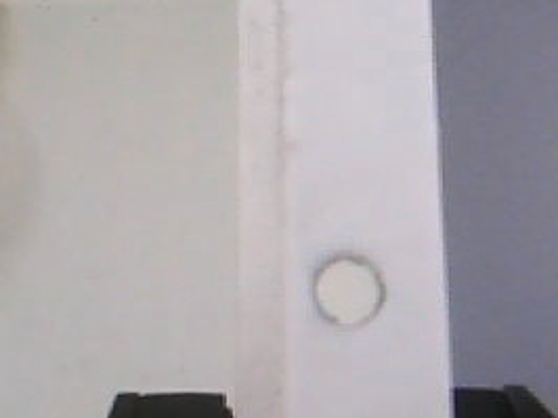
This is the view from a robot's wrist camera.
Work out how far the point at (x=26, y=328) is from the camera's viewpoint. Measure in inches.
Estimated at 12.3 in.
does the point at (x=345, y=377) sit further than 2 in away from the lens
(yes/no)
Yes.
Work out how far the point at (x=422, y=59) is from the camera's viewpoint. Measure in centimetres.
Its depth is about 9.7 cm.
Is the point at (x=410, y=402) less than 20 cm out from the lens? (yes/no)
Yes.
